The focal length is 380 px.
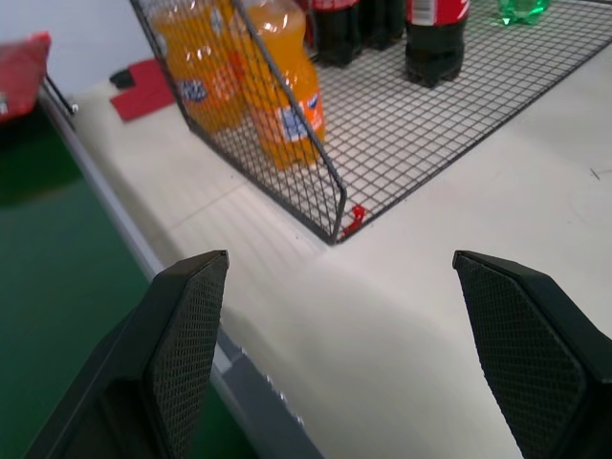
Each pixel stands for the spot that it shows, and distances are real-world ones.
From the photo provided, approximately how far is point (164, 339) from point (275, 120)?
261mm

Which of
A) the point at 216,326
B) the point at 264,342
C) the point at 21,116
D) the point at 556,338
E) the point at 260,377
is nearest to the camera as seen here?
the point at 556,338

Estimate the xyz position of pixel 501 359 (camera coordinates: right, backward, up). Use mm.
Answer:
(42, -81, -27)

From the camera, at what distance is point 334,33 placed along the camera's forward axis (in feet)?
1.389

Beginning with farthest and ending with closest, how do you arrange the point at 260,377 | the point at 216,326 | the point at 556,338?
the point at 260,377 > the point at 216,326 > the point at 556,338

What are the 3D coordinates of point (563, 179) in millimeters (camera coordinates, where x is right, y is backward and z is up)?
(192, -280, 39)

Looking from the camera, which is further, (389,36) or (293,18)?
(389,36)

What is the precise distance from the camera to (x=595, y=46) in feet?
1.287

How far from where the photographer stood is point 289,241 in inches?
11.27

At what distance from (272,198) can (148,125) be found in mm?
223

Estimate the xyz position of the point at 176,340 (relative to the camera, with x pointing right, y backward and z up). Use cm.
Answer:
(-2.3, -6.7, -1.9)

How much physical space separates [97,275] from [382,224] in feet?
0.615

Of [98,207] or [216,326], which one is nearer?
[216,326]

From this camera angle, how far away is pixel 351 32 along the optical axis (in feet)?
1.396

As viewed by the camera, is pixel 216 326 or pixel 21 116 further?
pixel 21 116

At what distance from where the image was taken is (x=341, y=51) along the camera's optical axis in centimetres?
43.7

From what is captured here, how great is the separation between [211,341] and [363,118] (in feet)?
1.088

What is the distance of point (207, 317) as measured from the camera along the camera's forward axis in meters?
0.086

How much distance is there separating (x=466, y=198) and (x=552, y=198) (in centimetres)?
5.8

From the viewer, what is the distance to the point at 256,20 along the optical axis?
255mm

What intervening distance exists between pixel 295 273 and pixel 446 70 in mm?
270

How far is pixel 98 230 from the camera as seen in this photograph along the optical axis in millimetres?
216

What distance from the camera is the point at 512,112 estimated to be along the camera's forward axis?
1.132ft
